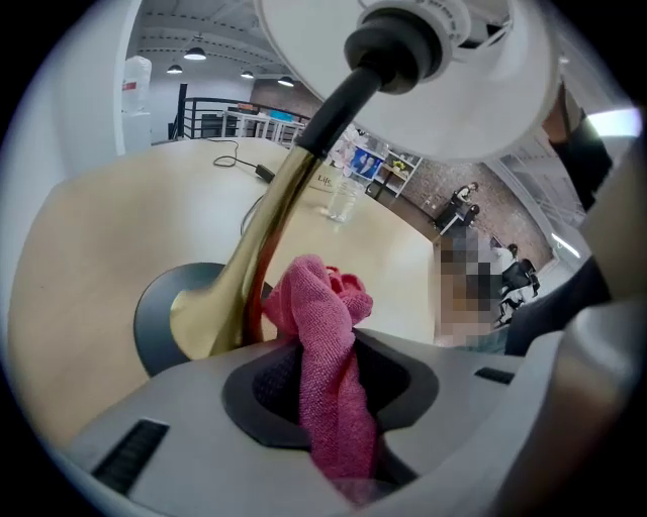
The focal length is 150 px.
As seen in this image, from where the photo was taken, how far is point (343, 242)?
306 mm

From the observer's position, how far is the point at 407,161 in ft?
11.68

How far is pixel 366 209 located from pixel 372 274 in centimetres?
29.2

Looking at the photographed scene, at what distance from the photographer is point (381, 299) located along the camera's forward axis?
237 millimetres

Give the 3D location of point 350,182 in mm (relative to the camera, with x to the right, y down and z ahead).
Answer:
(49, -141, 281)

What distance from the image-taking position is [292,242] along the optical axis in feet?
0.82

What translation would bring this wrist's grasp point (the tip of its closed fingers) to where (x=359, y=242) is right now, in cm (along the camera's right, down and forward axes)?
(6.7, -7.8, 22.0)

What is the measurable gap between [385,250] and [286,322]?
1.016ft

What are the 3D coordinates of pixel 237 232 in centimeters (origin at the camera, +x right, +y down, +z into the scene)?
(-13.7, -3.3, 21.6)

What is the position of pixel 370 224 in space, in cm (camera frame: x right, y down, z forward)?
(12.9, -8.5, 42.2)

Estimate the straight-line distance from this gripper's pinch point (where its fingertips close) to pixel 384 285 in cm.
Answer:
18.5

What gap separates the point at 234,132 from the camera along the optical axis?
2.48 metres

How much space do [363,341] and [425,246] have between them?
21.25 inches

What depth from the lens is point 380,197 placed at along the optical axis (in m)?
3.79

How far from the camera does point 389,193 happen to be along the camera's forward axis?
424.8 cm

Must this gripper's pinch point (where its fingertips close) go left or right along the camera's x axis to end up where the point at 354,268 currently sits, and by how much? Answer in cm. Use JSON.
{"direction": "right", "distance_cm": 4.3}

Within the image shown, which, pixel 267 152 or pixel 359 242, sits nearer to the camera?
pixel 359 242

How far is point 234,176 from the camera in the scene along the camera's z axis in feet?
1.07

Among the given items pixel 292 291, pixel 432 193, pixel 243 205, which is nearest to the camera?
pixel 292 291

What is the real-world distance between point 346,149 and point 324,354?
388mm

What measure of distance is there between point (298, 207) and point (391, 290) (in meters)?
0.26

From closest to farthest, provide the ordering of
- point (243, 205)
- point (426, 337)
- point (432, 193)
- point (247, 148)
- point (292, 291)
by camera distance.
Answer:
point (292, 291) → point (426, 337) → point (243, 205) → point (247, 148) → point (432, 193)

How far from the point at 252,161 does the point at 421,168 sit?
483.0cm

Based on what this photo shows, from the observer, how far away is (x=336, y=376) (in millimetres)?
80

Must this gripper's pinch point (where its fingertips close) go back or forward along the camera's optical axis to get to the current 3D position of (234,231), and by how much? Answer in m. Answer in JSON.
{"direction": "forward", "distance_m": 0.105}

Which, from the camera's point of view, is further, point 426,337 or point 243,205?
point 243,205

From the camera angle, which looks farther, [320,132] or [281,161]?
[281,161]
